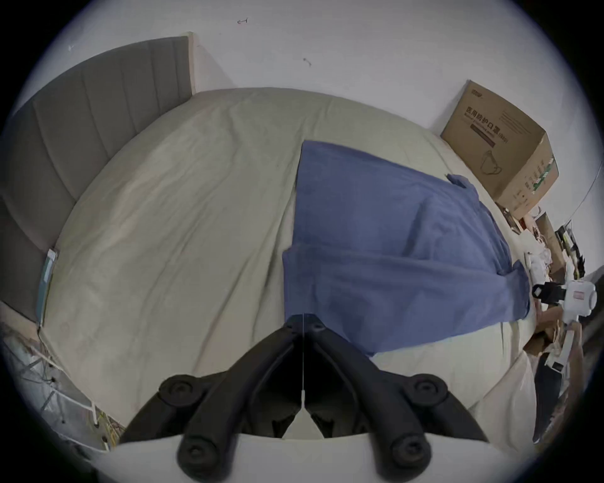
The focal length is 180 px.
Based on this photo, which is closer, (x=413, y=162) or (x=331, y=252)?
(x=331, y=252)

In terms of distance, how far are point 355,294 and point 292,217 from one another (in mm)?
128

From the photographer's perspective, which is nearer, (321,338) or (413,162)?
(321,338)

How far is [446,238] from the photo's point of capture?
269 mm

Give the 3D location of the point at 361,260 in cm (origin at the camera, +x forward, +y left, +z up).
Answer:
(21.3, -7.3, -2.3)

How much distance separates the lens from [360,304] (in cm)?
18.5

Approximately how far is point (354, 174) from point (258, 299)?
0.900ft

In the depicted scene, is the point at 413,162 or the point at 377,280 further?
the point at 413,162

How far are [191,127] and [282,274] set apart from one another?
0.480 meters

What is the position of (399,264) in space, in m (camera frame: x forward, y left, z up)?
(0.217, -0.131, -0.030)

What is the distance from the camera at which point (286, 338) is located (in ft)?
0.265

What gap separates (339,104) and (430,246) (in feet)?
2.288

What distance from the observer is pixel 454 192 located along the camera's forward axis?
0.384m

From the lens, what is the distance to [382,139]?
0.453 m

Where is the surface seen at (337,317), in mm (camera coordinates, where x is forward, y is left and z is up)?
(177, -38, -80)

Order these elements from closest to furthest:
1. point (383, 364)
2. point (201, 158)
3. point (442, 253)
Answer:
point (383, 364) → point (442, 253) → point (201, 158)

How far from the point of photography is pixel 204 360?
134 mm

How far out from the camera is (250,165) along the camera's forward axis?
0.938ft

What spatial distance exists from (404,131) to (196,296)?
0.858m

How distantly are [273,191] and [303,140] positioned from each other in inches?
7.41

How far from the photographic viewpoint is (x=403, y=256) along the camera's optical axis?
0.230 m

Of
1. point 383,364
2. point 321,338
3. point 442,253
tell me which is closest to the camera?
point 321,338

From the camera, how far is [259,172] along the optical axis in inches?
10.98
